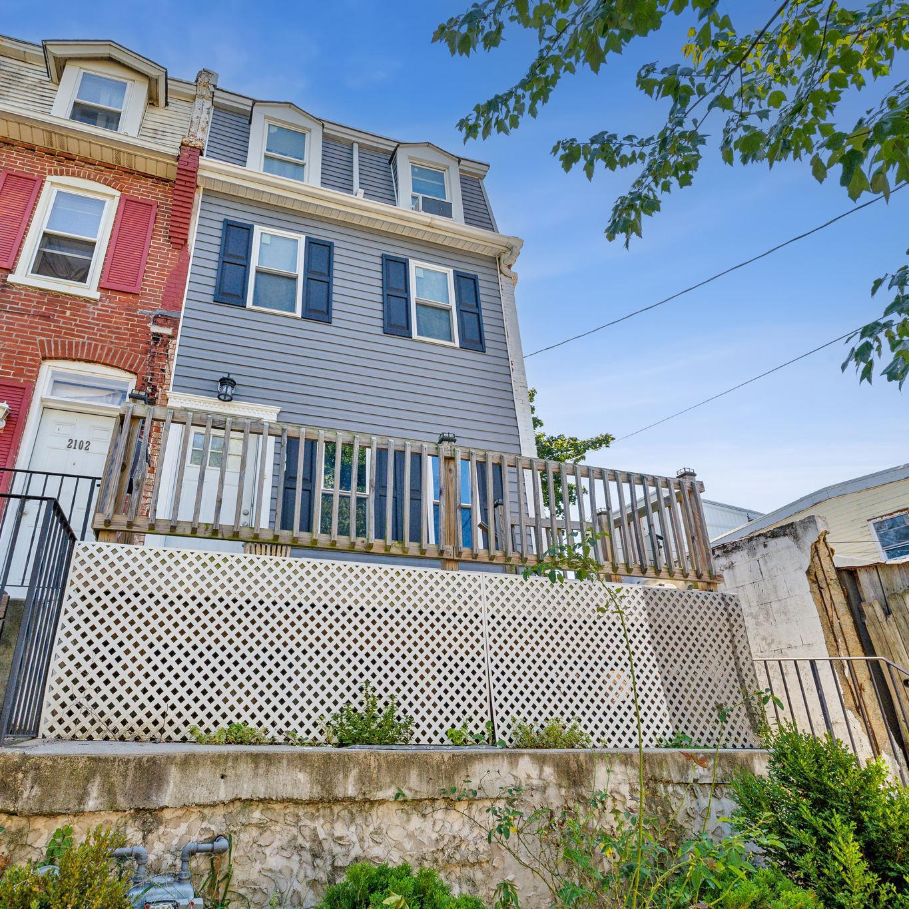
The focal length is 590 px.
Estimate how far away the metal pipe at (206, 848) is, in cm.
266.8
